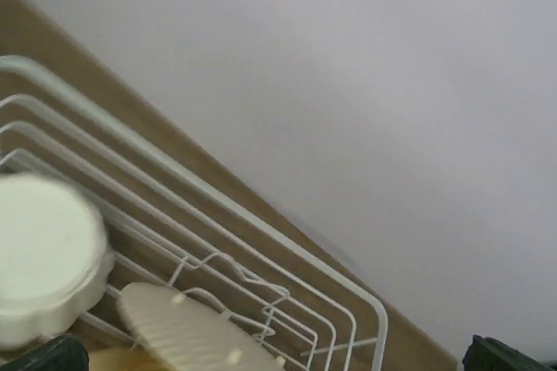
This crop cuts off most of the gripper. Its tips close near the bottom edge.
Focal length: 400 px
Input: How far must the end effector move forward until its tips are level with the ribbed cream disc at pixel (190, 337)? No need to be exact. Tell me briefly.
Output: Close to 14 cm.
Input: L/R offset to the ribbed cream disc at pixel (190, 337) from the tips? No need to be exact. Tell me briefly.
Output: My estimate is 6 cm to the left.
